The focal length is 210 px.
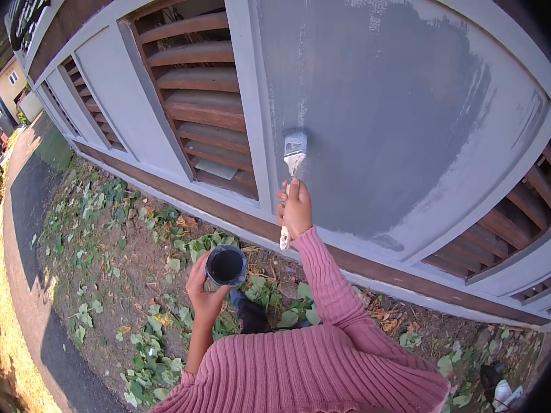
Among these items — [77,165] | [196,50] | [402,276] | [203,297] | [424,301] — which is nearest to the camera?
[203,297]

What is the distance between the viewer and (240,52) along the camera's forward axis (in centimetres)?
32.1

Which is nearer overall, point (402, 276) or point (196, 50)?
point (196, 50)

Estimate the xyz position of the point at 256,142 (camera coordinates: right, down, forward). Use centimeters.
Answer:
(-4.8, -16.4, 53.0)

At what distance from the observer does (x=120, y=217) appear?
1495 millimetres

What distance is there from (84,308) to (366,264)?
2.156 meters

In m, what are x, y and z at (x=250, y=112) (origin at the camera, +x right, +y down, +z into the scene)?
(-0.054, -0.214, 0.447)

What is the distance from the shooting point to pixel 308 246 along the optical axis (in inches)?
13.39

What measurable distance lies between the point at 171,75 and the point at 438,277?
1330mm

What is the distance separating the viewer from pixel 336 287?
0.336 m

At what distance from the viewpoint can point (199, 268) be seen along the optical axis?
0.329 m

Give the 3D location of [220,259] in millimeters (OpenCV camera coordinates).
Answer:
(-109, 106, 403)

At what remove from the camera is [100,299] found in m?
1.156

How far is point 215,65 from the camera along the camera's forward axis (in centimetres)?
54.1

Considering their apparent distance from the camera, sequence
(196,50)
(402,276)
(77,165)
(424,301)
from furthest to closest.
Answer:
(77,165) → (424,301) → (402,276) → (196,50)

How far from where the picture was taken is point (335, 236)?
0.776 m

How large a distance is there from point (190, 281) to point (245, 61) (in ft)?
1.373

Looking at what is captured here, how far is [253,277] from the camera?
1287 millimetres

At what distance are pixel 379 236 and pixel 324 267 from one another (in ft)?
1.386

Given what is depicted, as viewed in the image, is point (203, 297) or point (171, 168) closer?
point (203, 297)

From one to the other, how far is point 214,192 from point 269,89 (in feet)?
2.088

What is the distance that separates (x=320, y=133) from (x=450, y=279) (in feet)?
3.100

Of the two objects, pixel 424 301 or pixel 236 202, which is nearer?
pixel 236 202
